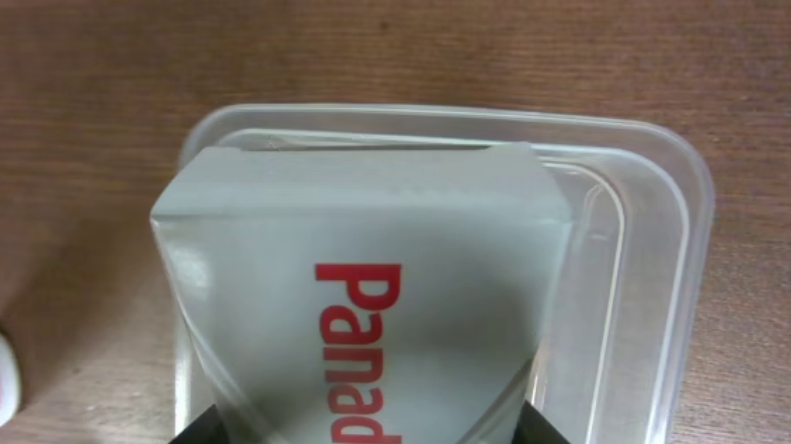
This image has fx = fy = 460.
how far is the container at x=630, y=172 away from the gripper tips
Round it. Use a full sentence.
The distance separating the container at x=630, y=172 from the fingertips is 17 centimetres.

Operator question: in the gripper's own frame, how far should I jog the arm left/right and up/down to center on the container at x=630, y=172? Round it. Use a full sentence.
The in-plane displacement from the gripper axis to the container at x=630, y=172 amounts to 12 centimetres right and 2 centimetres up.

